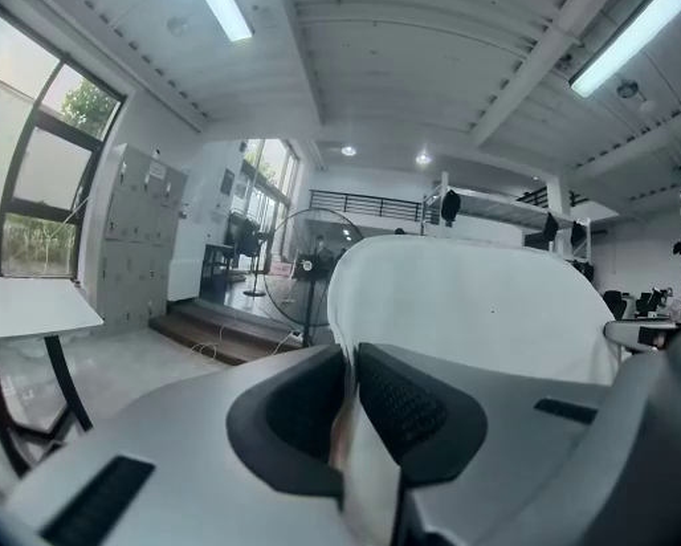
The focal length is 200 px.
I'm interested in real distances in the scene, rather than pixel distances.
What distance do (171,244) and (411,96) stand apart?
336.4 cm

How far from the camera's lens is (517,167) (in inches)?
77.68

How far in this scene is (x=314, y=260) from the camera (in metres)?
1.43

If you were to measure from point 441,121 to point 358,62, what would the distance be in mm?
1266

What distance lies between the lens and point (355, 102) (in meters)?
1.86

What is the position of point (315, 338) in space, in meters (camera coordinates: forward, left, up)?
(2.420, 0.297, -0.799)

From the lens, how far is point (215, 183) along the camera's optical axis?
10.107 ft

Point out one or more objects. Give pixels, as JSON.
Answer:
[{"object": "cushion", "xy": [485, 308]}]

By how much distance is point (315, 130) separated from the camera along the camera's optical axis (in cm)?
221.5

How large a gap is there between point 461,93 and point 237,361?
3.52 metres

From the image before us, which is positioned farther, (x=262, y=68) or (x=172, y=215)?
(x=172, y=215)

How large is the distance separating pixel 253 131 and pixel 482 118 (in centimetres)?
303.2

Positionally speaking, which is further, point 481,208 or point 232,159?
point 232,159

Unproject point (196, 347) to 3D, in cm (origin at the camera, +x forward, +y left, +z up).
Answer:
(185.0, 149.5, -82.3)

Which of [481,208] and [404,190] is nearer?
[481,208]

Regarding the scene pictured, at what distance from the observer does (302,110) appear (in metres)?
2.18

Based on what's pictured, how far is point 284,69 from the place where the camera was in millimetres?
1423

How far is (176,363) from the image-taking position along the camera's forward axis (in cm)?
154.1
